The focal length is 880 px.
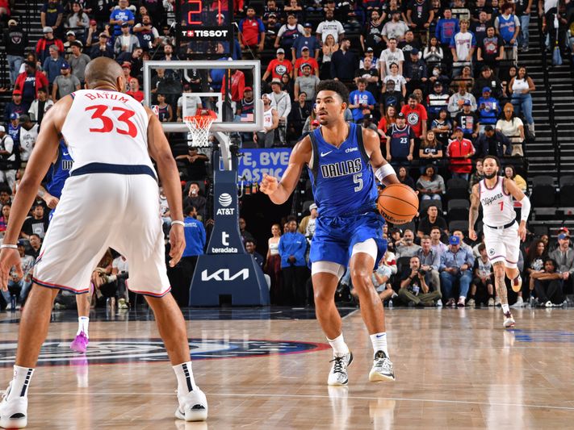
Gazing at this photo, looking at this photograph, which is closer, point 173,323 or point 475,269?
point 173,323

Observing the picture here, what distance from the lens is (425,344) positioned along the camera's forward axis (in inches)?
346

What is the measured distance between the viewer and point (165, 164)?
471cm

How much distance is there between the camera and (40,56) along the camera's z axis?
21975 mm

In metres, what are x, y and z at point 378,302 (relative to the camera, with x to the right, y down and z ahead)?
(0.66, 0.63, 6.35)

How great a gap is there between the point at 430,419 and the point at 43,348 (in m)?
5.26

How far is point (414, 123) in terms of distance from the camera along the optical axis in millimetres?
18808

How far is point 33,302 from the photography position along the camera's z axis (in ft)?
14.7

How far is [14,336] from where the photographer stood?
1024 cm

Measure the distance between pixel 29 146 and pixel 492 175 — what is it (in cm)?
1128

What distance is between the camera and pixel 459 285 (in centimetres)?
1625

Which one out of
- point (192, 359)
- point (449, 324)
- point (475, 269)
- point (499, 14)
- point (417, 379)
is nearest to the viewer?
point (417, 379)

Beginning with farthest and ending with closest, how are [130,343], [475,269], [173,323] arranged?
[475,269], [130,343], [173,323]

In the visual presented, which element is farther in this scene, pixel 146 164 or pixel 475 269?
pixel 475 269

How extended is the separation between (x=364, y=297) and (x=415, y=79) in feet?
48.1

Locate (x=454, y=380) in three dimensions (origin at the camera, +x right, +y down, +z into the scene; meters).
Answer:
(1.15, 1.14, 6.07)

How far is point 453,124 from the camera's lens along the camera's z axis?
1916 centimetres

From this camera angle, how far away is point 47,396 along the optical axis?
5470 mm

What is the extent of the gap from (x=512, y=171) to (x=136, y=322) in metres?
7.41

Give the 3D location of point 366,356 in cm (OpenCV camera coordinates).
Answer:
(69, 124, 774)

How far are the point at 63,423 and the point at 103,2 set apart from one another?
2072cm

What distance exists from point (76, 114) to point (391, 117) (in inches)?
572

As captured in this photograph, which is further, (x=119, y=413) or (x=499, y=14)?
(x=499, y=14)
